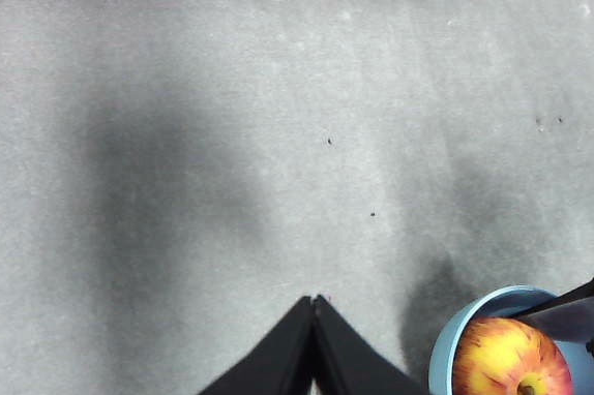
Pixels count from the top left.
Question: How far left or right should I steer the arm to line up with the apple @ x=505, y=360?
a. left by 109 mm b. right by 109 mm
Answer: b. right by 109 mm

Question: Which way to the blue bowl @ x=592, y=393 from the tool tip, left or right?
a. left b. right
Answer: b. right

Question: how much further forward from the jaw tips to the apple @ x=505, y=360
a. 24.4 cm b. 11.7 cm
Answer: b. 11.7 cm

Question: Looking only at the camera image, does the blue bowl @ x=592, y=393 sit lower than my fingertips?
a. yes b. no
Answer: a. yes

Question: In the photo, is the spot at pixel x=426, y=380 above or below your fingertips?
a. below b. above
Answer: a. below

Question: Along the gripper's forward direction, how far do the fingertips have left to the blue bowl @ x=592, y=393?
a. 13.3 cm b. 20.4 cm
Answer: a. 13.3 cm

